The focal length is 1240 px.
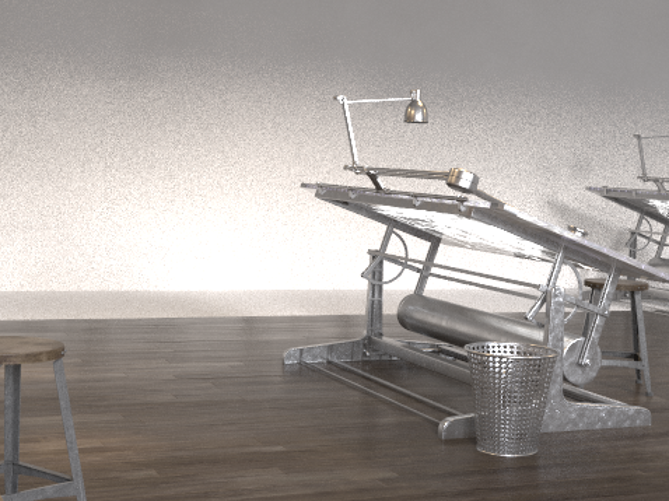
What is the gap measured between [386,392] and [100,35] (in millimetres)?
4564

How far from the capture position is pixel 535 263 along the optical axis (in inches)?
421

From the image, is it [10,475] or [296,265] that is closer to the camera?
[10,475]

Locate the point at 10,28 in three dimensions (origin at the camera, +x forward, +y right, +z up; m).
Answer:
(8.87, -2.27, 1.56)

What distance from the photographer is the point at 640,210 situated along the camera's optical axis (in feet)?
32.6

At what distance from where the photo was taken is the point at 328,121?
9.84 meters

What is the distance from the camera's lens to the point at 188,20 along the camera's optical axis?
368 inches

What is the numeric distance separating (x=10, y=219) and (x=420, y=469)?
549cm

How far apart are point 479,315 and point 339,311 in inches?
114

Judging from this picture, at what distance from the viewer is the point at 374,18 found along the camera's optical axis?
391 inches

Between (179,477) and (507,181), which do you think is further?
(507,181)

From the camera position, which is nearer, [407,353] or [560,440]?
[560,440]

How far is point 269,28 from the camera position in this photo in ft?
31.5

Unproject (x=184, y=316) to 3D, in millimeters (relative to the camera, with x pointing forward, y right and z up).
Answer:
(7980, -950, -421)

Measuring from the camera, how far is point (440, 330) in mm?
5996

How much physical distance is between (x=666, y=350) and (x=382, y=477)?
3.61 meters

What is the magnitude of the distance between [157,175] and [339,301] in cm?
166

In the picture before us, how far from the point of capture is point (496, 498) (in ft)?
12.8

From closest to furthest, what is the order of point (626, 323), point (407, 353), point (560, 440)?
1. point (560, 440)
2. point (407, 353)
3. point (626, 323)

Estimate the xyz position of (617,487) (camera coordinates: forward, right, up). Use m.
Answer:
(4.07, 0.94, -0.79)

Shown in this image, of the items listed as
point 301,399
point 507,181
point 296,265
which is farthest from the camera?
point 507,181

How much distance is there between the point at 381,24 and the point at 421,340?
3.56 metres

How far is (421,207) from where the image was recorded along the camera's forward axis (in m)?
5.12
